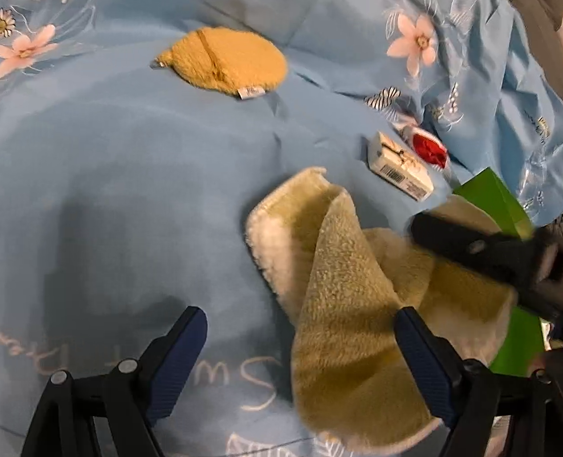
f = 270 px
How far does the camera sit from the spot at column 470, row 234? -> 9.2 cm.
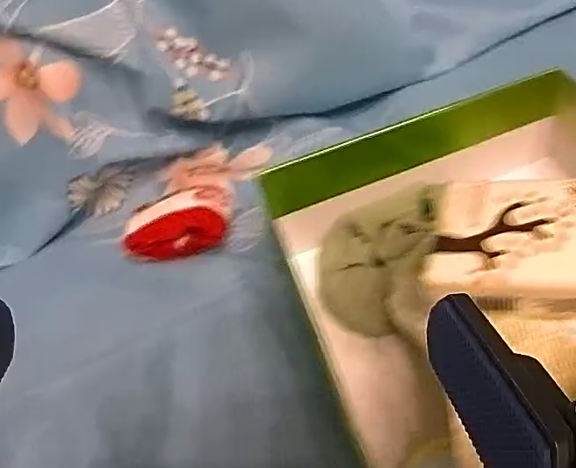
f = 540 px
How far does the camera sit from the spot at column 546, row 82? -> 29.7 cm.
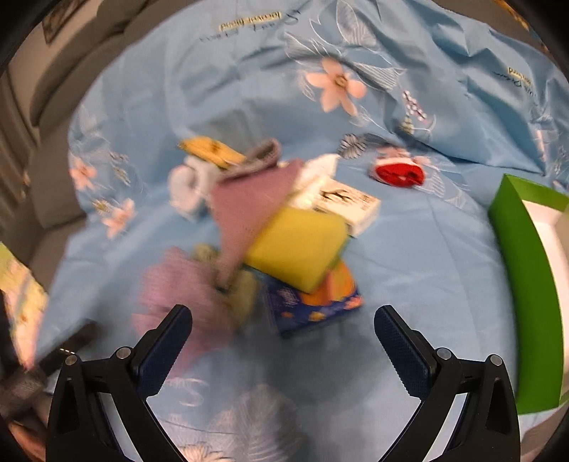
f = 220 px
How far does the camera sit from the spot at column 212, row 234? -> 27.8 cm.
